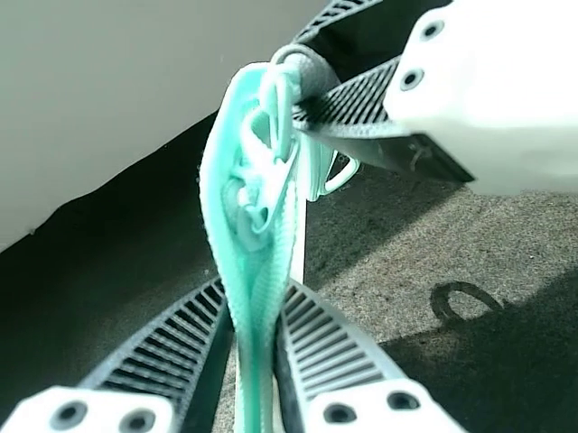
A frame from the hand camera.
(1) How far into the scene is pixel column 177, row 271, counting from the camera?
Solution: 313 mm
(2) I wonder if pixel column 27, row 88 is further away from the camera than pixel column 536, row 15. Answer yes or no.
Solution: yes
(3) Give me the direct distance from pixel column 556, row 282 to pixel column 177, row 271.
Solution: 254 mm
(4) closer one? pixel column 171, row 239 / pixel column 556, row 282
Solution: pixel column 556, row 282
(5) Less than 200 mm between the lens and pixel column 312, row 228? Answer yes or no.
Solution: no
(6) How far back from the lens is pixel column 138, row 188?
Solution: 360 mm
